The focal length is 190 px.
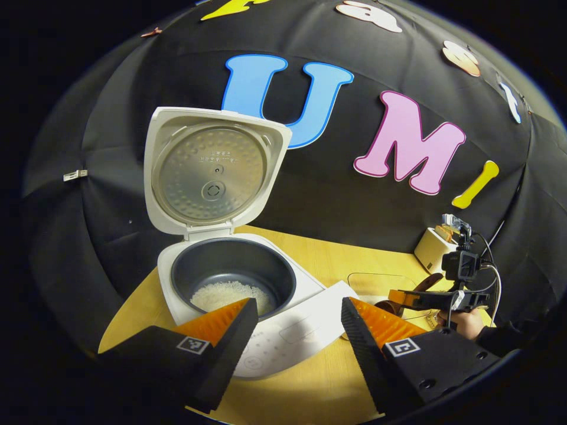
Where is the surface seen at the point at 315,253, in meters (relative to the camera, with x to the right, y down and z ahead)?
(0.110, 0.164, 0.644)

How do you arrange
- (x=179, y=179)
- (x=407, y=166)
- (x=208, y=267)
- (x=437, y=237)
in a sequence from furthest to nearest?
(x=437, y=237)
(x=407, y=166)
(x=208, y=267)
(x=179, y=179)

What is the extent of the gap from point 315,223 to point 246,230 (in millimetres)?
247

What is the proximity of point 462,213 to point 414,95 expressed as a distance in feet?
1.972

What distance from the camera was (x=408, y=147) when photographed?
1.446ft

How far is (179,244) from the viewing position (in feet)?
1.034

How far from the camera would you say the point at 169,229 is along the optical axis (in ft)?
0.974

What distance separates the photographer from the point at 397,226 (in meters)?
0.636

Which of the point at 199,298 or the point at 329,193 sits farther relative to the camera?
the point at 329,193

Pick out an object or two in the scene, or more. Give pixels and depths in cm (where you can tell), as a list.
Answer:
- little rice (222,293): 34.2 cm
- white rice cooker (278,331)

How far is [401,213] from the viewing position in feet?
1.962

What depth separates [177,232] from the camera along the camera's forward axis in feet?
1.024

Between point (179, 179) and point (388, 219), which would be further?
point (388, 219)

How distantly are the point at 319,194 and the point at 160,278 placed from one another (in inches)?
19.63

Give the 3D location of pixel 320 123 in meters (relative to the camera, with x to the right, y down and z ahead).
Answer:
(0.091, -0.268, 0.440)

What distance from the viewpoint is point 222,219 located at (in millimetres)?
371

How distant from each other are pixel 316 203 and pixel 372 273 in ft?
1.123

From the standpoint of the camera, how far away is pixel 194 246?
315 mm
